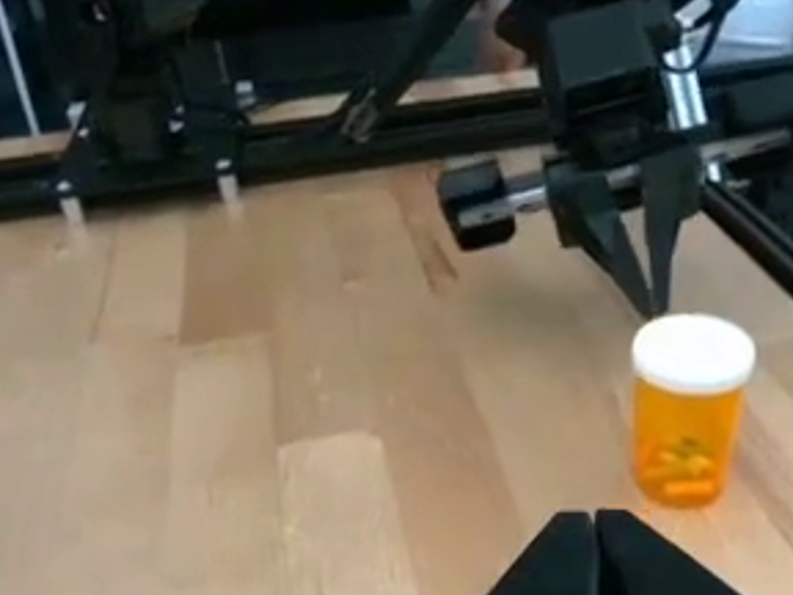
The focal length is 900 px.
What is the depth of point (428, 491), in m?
0.37
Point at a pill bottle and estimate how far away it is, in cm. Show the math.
Pixel: (689, 348)
Endpoints: (693, 315), (693, 505)
Span in pixels = 505 - 315 = 190 px
True span ≈ 7.5 cm
Depth = focal length · true span / span in pixels = 900 · 7.5 / 190 = 35.5 cm
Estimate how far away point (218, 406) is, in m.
0.43
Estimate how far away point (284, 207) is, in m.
0.61
